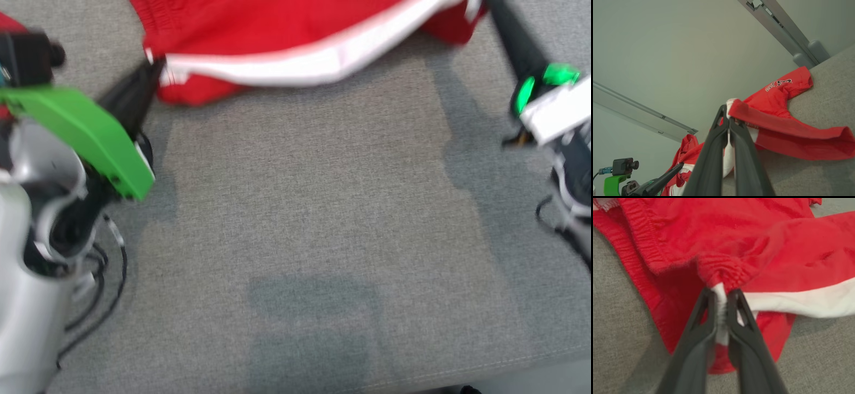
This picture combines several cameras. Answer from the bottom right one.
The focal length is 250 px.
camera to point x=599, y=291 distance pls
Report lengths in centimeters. About 13.6 cm from the camera.
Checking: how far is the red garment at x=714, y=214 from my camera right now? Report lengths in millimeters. Around 173 mm.
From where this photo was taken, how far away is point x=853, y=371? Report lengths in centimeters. Approximately 20.8 cm.
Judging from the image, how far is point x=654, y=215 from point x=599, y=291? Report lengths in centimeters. About 6.4 cm, straight-line.
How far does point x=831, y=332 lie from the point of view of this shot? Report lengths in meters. 0.212 m, roughly.
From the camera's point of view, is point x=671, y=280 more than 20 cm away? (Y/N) N
